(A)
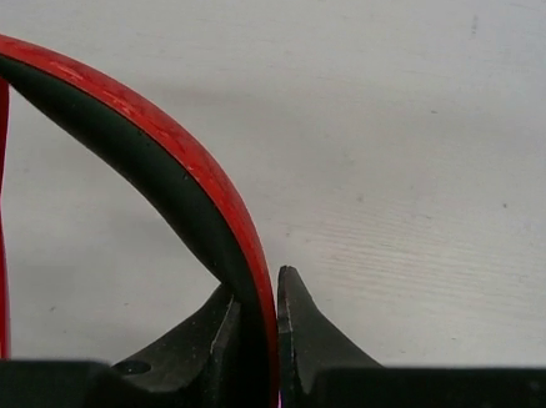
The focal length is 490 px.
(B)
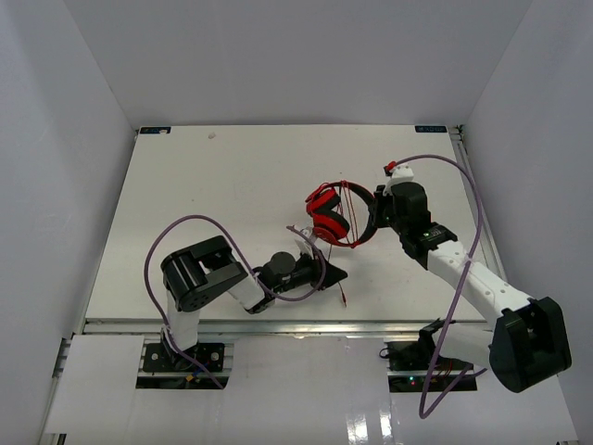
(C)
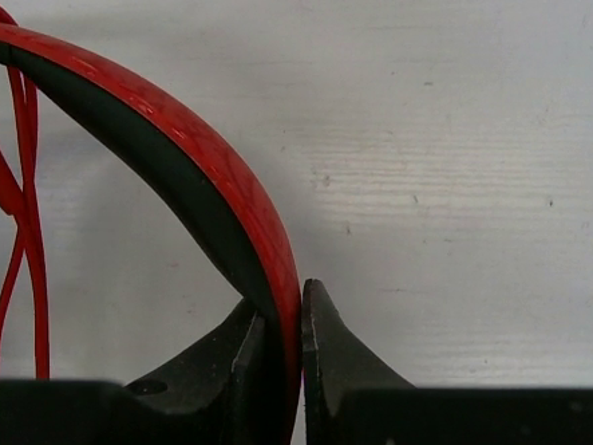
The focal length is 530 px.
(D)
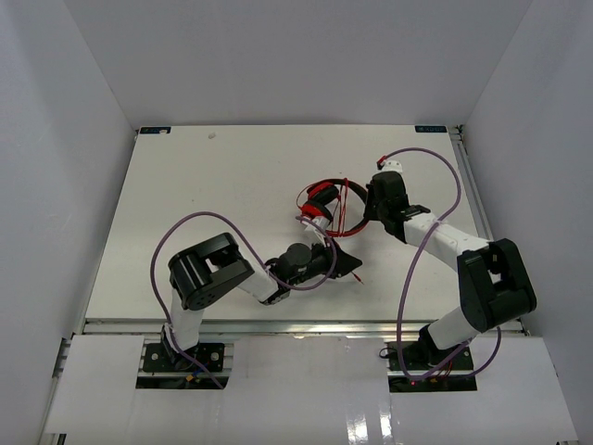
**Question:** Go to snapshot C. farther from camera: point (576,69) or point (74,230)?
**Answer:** point (74,230)

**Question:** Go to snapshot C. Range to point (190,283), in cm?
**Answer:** 23.0

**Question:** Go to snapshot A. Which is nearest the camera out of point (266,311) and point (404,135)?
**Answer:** point (266,311)

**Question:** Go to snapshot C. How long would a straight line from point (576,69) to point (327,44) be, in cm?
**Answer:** 10.1

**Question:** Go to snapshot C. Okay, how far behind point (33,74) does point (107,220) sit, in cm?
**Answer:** 12.5

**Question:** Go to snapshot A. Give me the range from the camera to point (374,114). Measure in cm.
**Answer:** 29.9

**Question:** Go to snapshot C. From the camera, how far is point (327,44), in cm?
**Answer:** 22.2

